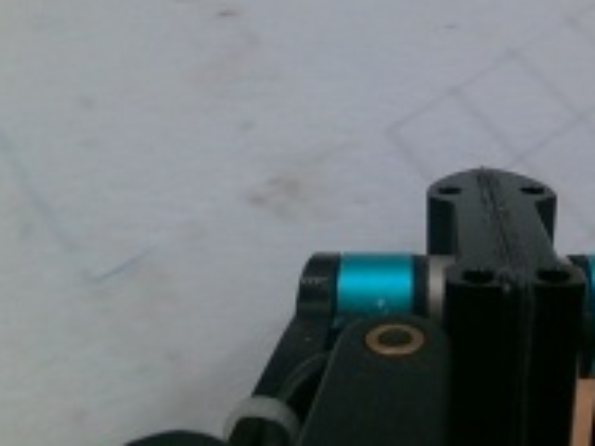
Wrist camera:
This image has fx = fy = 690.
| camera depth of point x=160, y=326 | 14.4 cm |
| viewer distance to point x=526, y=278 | 7.0 cm |
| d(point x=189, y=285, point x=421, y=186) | 5.4 cm |
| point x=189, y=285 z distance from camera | 14.8 cm |
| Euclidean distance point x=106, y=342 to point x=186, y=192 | 3.5 cm |
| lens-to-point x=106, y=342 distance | 14.4 cm |
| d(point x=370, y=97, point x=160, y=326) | 7.0 cm |
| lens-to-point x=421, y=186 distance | 15.2 cm |
